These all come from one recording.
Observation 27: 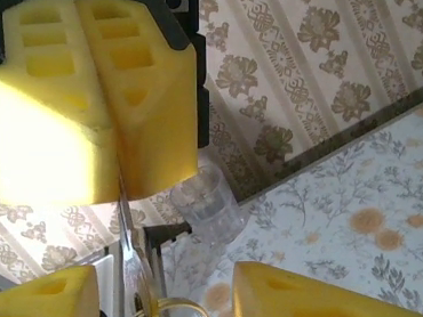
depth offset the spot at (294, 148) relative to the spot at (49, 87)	68.2 cm
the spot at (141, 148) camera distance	8.5 cm
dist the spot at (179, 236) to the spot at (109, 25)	65.6 cm
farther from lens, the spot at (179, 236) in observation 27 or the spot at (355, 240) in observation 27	The spot at (179, 236) in observation 27
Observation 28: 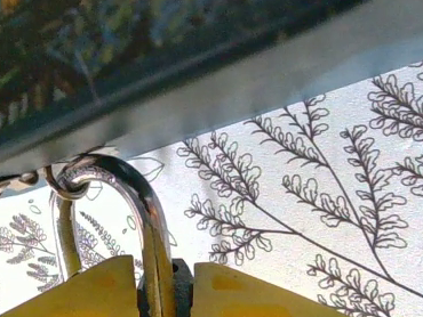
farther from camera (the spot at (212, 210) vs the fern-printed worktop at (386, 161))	The spot at (212, 210)
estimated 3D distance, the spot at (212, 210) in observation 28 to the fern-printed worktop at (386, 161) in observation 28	4.4 cm
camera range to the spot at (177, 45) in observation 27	10.7 cm
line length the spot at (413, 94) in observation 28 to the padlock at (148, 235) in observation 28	6.0 cm
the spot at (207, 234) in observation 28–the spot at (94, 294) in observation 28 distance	4.9 cm
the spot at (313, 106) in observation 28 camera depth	10.4 cm
